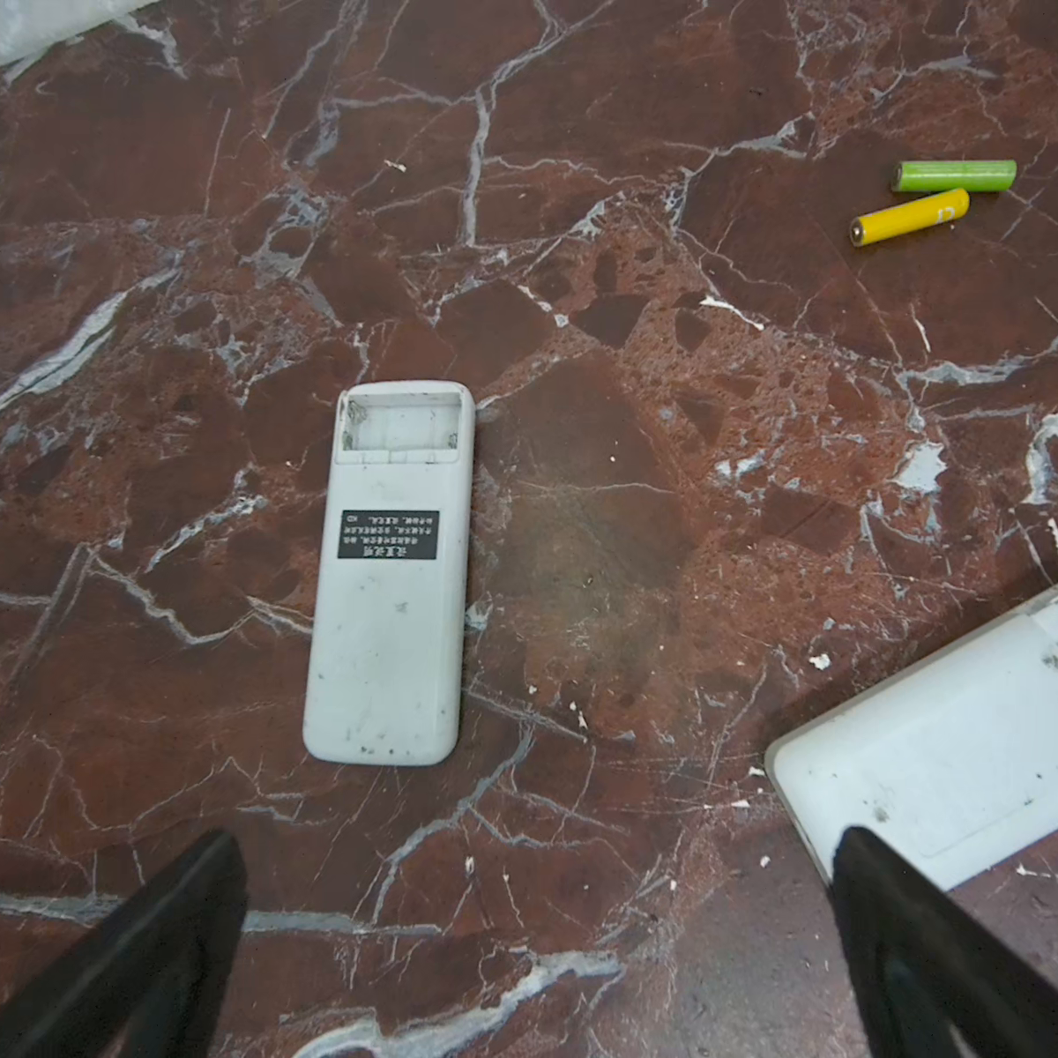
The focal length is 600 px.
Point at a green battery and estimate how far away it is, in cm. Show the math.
Location: (925, 178)
Endpoints: (895, 176), (1015, 176)
Apparent size = 1015 - 895 = 120 px
Actual size ≈ 4.5 cm
Distance = focal length · actual size / apparent size = 600 · 4.5 / 120 = 22.5 cm
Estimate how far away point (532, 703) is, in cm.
21.5
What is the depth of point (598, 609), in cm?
22.1
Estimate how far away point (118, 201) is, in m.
0.293
